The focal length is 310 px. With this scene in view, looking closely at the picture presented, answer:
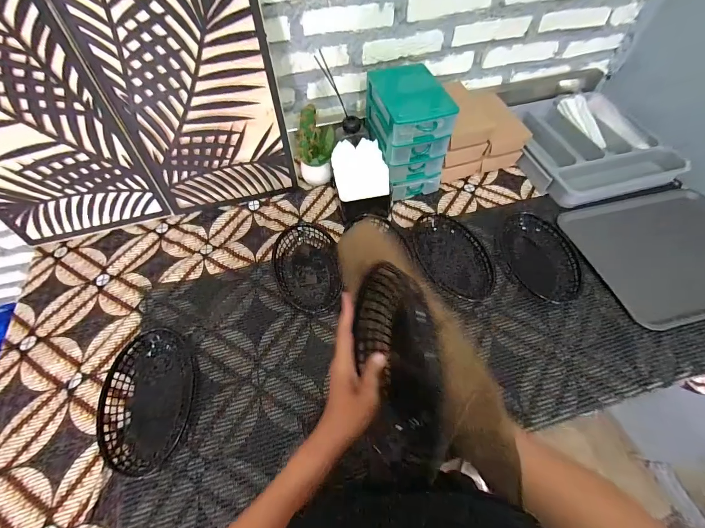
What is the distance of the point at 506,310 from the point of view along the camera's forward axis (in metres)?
0.588

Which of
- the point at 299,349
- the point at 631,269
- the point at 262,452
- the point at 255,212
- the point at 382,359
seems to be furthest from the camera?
the point at 631,269

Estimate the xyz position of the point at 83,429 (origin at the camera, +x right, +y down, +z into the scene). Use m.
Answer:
(-0.420, 0.258, 0.489)

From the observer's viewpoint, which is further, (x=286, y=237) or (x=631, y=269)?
(x=631, y=269)

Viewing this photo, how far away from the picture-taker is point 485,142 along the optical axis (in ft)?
2.319

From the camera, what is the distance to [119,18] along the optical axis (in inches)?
19.59

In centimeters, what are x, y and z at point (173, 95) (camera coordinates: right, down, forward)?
(-33.3, -31.5, 58.4)

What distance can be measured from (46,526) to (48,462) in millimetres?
81

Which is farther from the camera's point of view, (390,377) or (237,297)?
(237,297)

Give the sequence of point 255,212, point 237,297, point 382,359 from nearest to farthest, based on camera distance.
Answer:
point 382,359, point 237,297, point 255,212

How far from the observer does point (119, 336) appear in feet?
1.847

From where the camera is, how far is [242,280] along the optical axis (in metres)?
0.638

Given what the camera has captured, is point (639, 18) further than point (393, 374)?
Yes

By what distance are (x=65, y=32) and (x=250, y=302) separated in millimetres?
517

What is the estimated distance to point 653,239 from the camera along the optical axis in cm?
79.7

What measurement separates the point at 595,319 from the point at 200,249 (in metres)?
0.784

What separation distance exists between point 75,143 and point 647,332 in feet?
3.561

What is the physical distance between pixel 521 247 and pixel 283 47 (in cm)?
63.5

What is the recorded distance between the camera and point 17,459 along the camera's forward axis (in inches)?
18.40

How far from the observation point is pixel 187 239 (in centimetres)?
69.2

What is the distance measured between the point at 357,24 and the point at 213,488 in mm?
858

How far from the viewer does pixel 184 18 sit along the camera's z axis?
516 mm

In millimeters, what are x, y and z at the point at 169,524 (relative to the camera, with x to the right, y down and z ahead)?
(-247, 352, 424)
